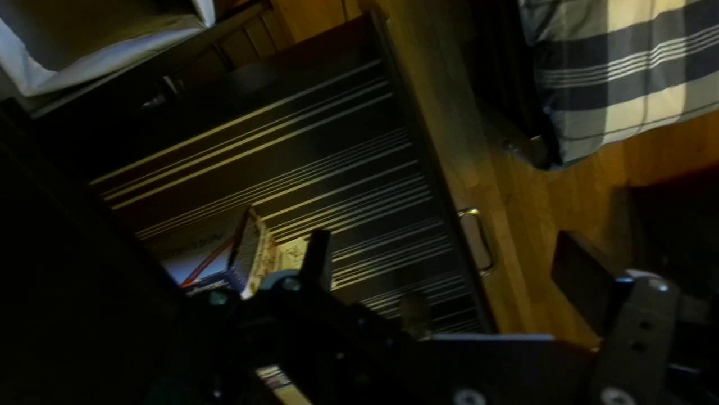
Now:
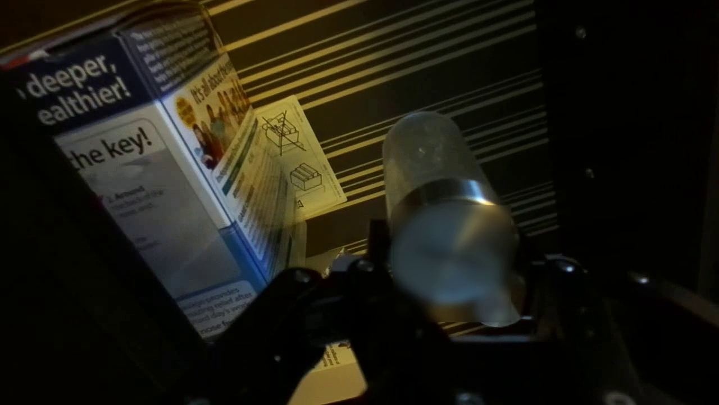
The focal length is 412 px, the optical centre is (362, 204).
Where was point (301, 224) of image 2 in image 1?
hidden
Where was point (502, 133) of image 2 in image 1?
[422, 247]
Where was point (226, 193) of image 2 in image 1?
hidden
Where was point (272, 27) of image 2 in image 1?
[286, 208]
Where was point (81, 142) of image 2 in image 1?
hidden
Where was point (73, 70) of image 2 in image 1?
[210, 285]
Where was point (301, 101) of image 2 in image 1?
[304, 239]
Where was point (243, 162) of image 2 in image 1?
hidden
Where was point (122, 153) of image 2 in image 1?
hidden
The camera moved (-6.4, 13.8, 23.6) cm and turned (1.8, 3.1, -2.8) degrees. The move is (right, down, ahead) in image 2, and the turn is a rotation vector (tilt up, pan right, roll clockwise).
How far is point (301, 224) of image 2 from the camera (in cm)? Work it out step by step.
In image 1: hidden, so can't triangulate
Estimated depth ≈ 33.9 cm
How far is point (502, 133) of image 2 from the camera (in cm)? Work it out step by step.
In image 1: (422, 247)
Lens distortion: small
Without the rotation = (422, 247) rotated by (-1.8, -3.1, 2.8) degrees = (397, 262)
Shift in y = 262 - 133 = 129 px
Pixels from centre = 262 - 204 = 58 px
Depth = (focal length × move down - pixels from centre × move ahead) / shift = (412 × 13.8 - 58 × 23.6) / 129 = (5685.6 - 1368.8) / 129 = 4316.8 / 129 = 33.5 cm
